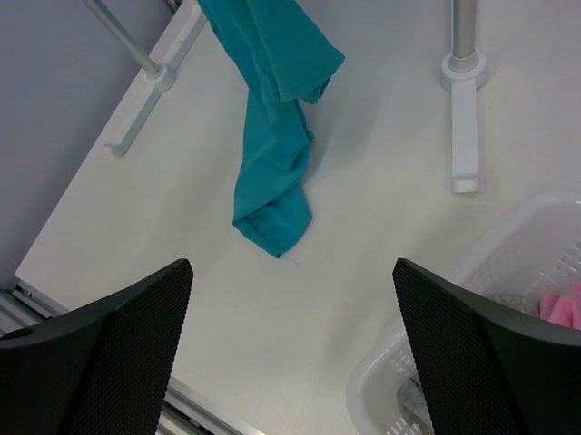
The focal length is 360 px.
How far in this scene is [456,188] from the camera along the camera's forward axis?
1.323 feet

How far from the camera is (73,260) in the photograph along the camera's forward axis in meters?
0.613

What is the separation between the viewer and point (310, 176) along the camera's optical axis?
0.506 metres

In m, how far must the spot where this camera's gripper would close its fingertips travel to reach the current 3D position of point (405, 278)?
0.046

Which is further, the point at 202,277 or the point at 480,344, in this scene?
the point at 202,277

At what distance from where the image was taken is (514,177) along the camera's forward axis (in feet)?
1.333

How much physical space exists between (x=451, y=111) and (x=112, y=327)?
46.3 centimetres

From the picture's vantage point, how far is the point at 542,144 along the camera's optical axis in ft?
1.343

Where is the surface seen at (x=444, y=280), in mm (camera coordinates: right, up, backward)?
(49, -19, -117)

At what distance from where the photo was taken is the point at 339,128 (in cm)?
52.0

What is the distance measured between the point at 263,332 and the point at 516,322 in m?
0.390

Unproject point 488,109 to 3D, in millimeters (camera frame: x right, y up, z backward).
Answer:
(248, 143, -449)

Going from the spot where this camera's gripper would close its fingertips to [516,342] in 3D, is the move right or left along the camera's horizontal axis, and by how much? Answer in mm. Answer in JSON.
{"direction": "right", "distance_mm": 44}

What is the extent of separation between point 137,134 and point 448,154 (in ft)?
1.836

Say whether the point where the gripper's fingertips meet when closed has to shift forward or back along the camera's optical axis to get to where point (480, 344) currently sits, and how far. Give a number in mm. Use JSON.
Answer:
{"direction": "back", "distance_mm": 69}

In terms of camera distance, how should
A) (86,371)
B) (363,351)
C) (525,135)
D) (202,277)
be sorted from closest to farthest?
(86,371)
(363,351)
(525,135)
(202,277)

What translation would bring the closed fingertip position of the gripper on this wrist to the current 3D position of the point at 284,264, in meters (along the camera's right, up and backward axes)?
(-0.011, -0.037, -0.318)

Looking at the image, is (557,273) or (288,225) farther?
(288,225)

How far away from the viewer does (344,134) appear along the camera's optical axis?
0.513 metres

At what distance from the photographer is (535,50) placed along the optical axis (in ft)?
1.503

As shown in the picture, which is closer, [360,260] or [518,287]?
[518,287]

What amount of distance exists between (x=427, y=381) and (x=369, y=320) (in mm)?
299

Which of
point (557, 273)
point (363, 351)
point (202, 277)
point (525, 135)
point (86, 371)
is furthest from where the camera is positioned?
point (202, 277)

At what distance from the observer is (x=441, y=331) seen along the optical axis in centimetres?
10.2

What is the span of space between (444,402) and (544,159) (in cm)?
40.6

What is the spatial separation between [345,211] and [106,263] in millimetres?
403

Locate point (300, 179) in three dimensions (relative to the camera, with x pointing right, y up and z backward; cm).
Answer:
(1.0, 5.9, -50.9)
